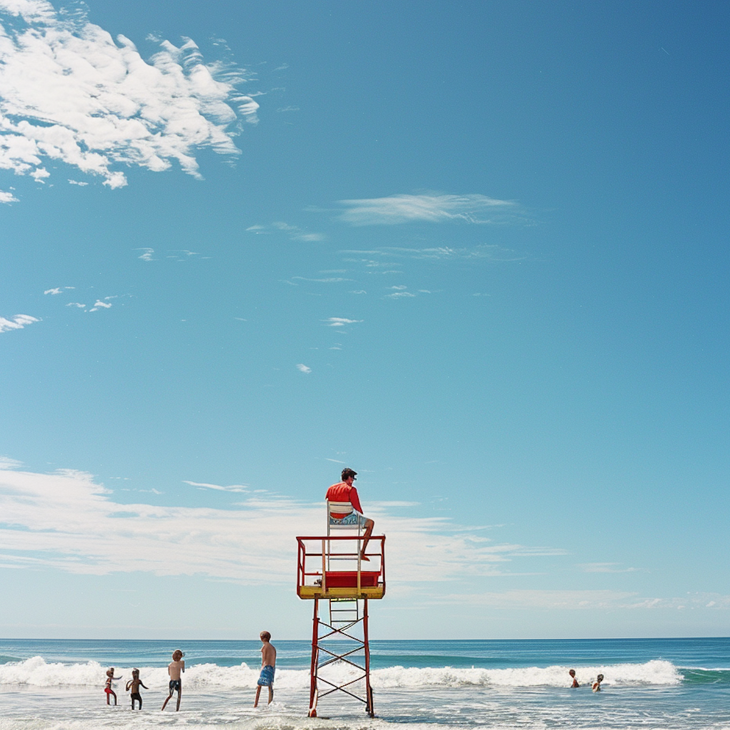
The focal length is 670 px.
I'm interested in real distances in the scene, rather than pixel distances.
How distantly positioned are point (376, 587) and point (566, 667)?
3513cm

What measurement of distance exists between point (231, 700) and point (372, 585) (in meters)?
13.2

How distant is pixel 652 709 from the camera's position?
24378 mm

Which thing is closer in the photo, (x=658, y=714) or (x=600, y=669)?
(x=658, y=714)

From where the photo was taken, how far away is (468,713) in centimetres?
2242

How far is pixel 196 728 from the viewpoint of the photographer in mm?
16572

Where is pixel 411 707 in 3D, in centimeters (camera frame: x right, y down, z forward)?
(163, 1224, 2372)

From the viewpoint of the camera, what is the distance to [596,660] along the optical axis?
65.3m

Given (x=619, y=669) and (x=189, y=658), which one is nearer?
(x=619, y=669)

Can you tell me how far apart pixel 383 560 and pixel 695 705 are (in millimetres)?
17888

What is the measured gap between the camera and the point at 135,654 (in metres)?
69.4

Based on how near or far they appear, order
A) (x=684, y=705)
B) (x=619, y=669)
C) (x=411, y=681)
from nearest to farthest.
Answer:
(x=684, y=705) < (x=411, y=681) < (x=619, y=669)

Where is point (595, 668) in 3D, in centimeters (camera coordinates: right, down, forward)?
(1643, 2179, 4779)

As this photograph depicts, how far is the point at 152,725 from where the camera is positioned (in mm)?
17327

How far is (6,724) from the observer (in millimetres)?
17932

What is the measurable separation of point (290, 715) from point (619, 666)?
117ft

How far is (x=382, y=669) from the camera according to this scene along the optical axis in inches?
1514

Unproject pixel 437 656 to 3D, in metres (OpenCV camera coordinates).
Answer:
(7.63, 30.80, 70.23)

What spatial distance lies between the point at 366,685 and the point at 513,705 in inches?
395

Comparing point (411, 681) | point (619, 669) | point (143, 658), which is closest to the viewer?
point (411, 681)

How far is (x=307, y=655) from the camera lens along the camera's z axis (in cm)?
6723

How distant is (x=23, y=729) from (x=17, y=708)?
24.3ft

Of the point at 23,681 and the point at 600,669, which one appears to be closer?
the point at 23,681
